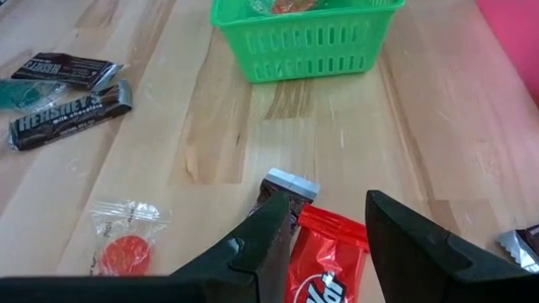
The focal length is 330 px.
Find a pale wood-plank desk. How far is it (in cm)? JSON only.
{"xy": [417, 146], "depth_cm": 19.3}
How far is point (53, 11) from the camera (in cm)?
32.4
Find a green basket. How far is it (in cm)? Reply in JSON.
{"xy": [306, 33], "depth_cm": 19.7}
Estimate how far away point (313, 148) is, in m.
0.197
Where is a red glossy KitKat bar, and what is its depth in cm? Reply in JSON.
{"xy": [318, 283], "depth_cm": 13.6}
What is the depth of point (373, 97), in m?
0.221
